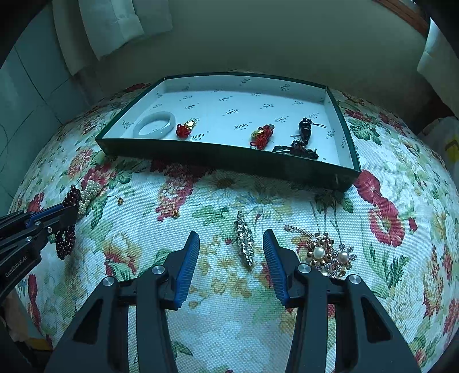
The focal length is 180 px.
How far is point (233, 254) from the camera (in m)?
0.135
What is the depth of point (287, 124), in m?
0.224
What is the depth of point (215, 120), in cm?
23.5
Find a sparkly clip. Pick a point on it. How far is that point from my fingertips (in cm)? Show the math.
Where the fingertips would meet: at (232, 240), depth: about 12.9 cm
Sparkly clip: at (243, 241), depth: about 13.4 cm
Ahead = object depth - fingertip depth = 13.4 - 12.9 = 0.5 cm
Right of the fingertips: about 0.9 cm
Down from the fingertips: about 0.2 cm
Total distance = sqrt(ahead^2 + right^2 + down^2) = sqrt(0.5^2 + 0.9^2 + 0.2^2) = 1.0 cm
